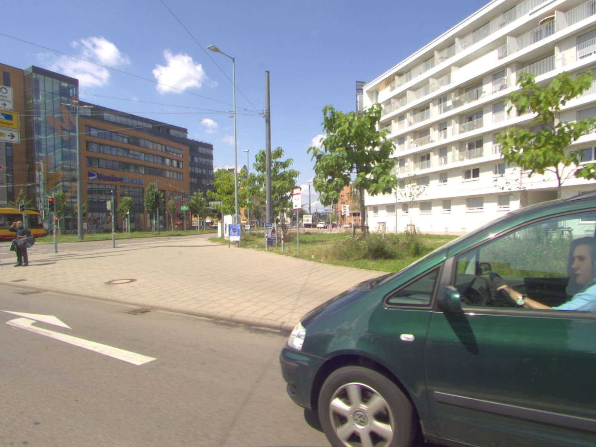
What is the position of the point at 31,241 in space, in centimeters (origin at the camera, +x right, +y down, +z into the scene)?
(-1028, 66, 1393)

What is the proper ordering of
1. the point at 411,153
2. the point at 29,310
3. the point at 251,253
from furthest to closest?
the point at 411,153, the point at 251,253, the point at 29,310

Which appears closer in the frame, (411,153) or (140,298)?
(140,298)

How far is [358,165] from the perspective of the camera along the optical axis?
13.9 meters

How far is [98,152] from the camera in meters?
79.3

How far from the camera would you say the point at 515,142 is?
33.3 feet

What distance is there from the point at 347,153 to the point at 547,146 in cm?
598

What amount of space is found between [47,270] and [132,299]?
6739 mm

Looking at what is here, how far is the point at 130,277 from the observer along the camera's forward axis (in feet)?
34.0

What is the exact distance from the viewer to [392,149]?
570 inches

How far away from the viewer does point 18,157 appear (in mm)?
66620

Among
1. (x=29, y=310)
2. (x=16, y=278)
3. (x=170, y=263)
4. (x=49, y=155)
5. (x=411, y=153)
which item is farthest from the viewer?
(x=49, y=155)

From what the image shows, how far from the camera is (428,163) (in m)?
43.2

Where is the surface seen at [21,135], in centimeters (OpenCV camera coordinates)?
(-1180, -360, 1550)

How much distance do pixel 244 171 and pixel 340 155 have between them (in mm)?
19234

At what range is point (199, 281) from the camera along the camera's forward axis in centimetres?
954

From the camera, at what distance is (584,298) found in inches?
120

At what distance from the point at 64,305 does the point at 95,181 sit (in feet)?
268

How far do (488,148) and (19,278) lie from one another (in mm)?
37822

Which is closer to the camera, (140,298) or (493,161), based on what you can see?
(140,298)

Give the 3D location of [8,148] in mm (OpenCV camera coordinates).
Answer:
(-52057, -12908, 65243)

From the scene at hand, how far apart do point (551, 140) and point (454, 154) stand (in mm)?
31990

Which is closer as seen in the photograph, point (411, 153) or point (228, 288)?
point (228, 288)
